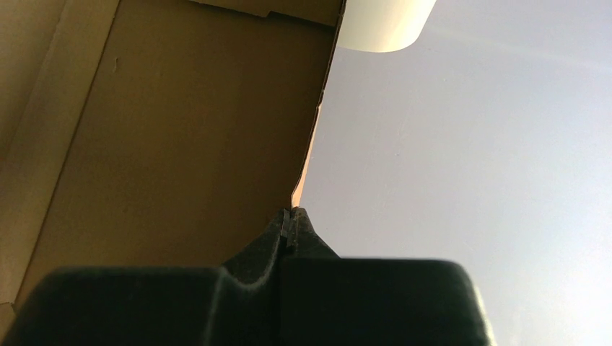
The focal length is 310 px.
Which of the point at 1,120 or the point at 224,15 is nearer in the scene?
the point at 1,120

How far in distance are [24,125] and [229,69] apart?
0.322 ft

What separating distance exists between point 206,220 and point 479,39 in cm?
61.4

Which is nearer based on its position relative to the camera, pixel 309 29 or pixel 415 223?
pixel 309 29

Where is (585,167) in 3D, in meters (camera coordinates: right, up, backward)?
(0.545, 0.017, -0.604)

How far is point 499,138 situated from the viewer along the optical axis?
0.602 metres

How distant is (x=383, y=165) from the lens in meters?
0.621

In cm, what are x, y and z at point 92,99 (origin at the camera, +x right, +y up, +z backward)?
(-11.4, 4.1, -16.5)

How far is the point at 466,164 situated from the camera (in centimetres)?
61.4

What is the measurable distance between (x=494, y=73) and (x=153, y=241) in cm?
64.2

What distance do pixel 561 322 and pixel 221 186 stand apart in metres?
0.838

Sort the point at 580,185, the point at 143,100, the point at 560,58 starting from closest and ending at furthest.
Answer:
1. the point at 143,100
2. the point at 560,58
3. the point at 580,185

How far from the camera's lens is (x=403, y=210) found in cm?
63.8

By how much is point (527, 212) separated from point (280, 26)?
26.13 inches

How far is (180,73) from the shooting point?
6.74 inches

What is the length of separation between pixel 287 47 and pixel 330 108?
1.425ft

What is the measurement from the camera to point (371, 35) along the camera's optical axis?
16.56 inches

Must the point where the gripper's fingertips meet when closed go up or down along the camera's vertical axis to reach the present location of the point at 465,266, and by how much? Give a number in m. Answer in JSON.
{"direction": "down", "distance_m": 0.172}

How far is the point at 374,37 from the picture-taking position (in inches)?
16.70

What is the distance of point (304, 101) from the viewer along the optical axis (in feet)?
0.560

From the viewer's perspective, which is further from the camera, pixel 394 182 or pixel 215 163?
pixel 394 182

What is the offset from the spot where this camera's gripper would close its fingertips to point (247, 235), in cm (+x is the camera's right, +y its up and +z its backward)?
(-2.3, -1.3, -1.3)

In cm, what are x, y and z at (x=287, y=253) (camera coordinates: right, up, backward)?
(-0.6, -2.3, -9.2)

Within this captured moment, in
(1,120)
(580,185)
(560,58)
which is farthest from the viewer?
(580,185)

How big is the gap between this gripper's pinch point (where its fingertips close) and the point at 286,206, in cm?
1.2

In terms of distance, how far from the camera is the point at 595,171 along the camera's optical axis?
604mm

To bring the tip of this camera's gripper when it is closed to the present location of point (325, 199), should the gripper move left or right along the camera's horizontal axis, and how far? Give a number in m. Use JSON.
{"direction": "right", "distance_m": 0.046}
